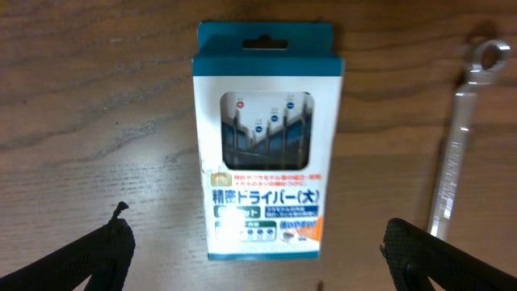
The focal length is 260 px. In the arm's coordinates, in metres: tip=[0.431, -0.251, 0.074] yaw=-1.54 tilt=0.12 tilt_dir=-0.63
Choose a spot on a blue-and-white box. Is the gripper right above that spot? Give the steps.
Blue-and-white box: pixel (266, 138)
Going straight down, the gripper lands at: (249, 171)
Gap right in the image ≈ 0.010 m
Gap up in the image ≈ 0.019 m
Image right, in the arm's axes = (cos(yaw), sin(yaw)) = (cos(-1.54), sin(-1.54)) = (0.031, -1.000)
Image up, in the arm's axes = (-sin(yaw), cos(yaw)) = (1.000, 0.031)
Move = gap right * image right + gap up * image up = 0.010 * (0.031, -1.000) + 0.019 * (1.000, 0.031) = (0.019, -0.009) m
New position = tip + move = (0.431, -0.251) + (0.019, -0.009) = (0.450, -0.260) m
Length of the move = sqrt(0.019^2 + (-0.009)^2) = 0.021 m
Lined up (within 0.02 m)? 0.021 >= 0.02, so no
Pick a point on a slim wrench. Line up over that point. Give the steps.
Slim wrench: pixel (460, 138)
Going straight down, the gripper lands at: (249, 171)
Gap right in the image ≈ 0.140 m
Gap up in the image ≈ 0.012 m
Image right, in the arm's axes = (cos(yaw), sin(yaw)) = (cos(-1.54), sin(-1.54)) = (0.031, -1.000)
Image up, in the arm's axes = (-sin(yaw), cos(yaw)) = (1.000, 0.031)
Move = gap right * image right + gap up * image up = 0.140 * (0.031, -1.000) + 0.012 * (1.000, 0.031) = (0.016, -0.140) m
New position = tip + move = (0.431, -0.251) + (0.016, -0.140) = (0.447, -0.391) m
Length of the move = sqrt(0.016^2 + (-0.140)^2) = 0.141 m
Lined up before moving (within 0.02 m)? 0.141 >= 0.02, so no
